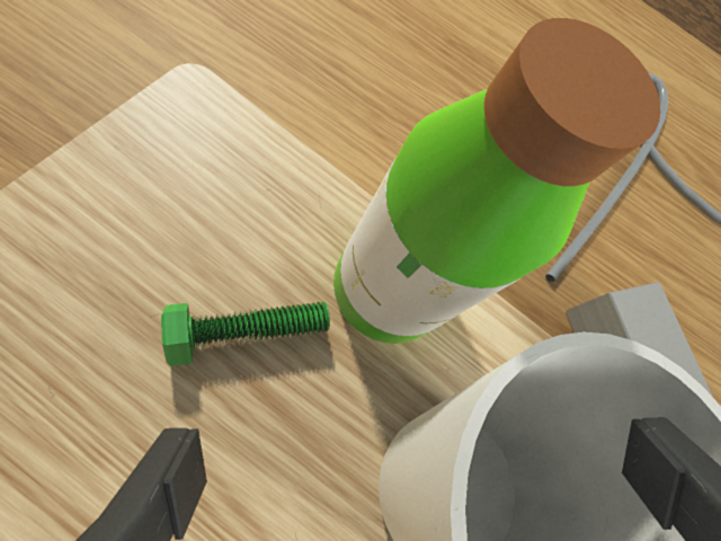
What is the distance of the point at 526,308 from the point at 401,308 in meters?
0.088

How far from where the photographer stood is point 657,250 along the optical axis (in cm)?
24.1

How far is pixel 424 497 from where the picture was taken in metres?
0.105

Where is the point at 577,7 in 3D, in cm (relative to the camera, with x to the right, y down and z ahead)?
(14.2, -17.2, 29.9)

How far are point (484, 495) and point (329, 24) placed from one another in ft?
0.760

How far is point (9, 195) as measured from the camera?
0.555 feet

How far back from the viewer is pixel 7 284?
15.9 cm

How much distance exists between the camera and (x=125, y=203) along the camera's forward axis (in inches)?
7.05

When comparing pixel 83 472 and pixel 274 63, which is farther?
pixel 274 63

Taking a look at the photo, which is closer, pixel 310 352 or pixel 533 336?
pixel 310 352

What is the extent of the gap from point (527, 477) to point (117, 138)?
0.682 ft

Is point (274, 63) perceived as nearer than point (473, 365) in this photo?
No

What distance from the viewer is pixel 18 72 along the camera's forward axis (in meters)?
0.187

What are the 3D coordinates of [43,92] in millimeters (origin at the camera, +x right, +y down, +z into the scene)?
(-129, -72, 187)

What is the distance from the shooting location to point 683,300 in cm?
23.4

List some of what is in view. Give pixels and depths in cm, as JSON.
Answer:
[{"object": "cup", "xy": [542, 446], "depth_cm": 15.9}, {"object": "bolt", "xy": [222, 328], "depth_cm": 15.9}, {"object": "bottle", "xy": [493, 182], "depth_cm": 9.6}]

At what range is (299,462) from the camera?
162 millimetres

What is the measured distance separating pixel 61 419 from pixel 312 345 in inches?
3.39
